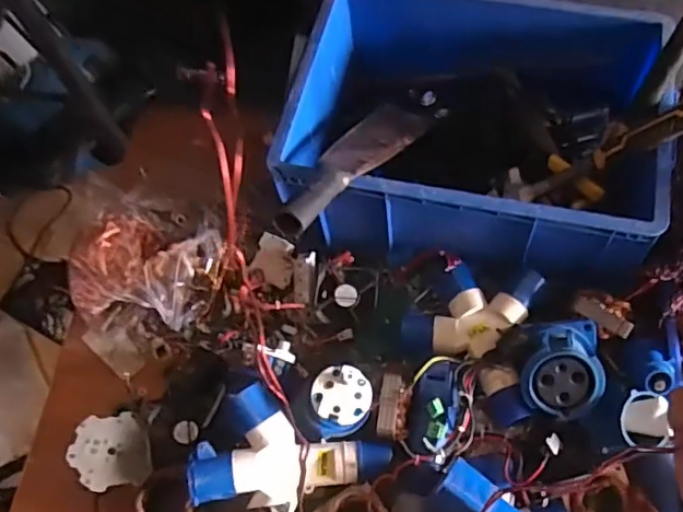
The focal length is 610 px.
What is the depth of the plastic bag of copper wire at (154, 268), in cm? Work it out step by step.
Edge pixels: (71, 255), (210, 288)
Physical span: about 19.3 cm
Apparent span = sqrt((210 - 71)^2 + (288 - 255)^2) = 143 px
Distance = focal length * physical span / apparent span = 610 * 19.3 / 143 = 82.3 cm
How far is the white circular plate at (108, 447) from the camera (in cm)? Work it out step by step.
Edge pixels: (65, 455), (151, 455)
Physical span: about 10.0 cm
Apparent span = 151 - 65 = 86 px
Distance = focal length * physical span / apparent span = 610 * 10.0 / 86 = 70.9 cm
